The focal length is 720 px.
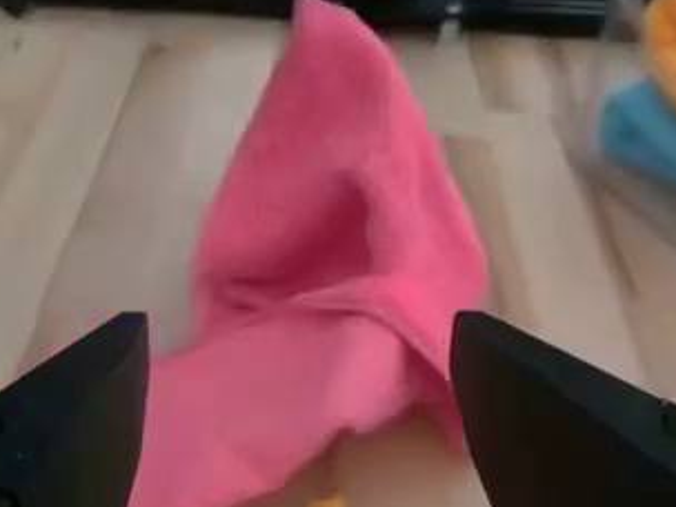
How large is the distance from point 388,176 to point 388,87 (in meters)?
0.033

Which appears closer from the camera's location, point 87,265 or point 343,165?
point 343,165

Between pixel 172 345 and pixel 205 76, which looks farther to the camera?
pixel 205 76

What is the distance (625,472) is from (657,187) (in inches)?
15.42

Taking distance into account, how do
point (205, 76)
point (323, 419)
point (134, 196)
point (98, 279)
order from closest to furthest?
point (323, 419) → point (98, 279) → point (134, 196) → point (205, 76)

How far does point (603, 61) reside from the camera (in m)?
0.528

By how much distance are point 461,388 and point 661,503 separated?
0.041 metres

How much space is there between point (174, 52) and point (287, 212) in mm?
250

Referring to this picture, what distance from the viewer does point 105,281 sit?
335 millimetres

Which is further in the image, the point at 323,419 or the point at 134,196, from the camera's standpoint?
the point at 134,196

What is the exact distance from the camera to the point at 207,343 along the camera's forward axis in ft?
0.969

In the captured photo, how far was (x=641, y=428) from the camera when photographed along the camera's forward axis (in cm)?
7.5

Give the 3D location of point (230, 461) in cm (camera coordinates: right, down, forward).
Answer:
(-3.9, 7.3, 25.7)

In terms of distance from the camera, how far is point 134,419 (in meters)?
0.094

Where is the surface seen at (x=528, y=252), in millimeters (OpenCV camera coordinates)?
(95, -1, 382)

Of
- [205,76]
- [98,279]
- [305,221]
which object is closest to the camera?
[305,221]

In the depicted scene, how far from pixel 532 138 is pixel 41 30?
0.342 meters

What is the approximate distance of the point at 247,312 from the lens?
303 mm

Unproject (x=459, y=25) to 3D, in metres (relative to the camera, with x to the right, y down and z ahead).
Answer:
(0.086, -0.166, 0.532)

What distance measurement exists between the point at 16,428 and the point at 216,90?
0.412 m

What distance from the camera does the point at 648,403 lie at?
0.268 feet

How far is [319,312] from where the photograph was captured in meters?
0.271

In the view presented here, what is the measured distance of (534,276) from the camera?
37.0cm
